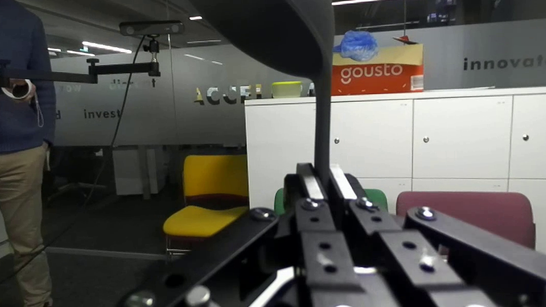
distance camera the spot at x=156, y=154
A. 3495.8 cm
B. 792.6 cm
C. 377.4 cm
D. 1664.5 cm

C

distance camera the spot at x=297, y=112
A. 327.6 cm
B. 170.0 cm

B

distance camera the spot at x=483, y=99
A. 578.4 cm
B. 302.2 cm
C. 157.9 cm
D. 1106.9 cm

C

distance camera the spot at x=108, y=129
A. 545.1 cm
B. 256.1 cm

B

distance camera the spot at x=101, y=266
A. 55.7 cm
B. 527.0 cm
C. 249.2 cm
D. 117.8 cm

C

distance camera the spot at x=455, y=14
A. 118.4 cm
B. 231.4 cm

B

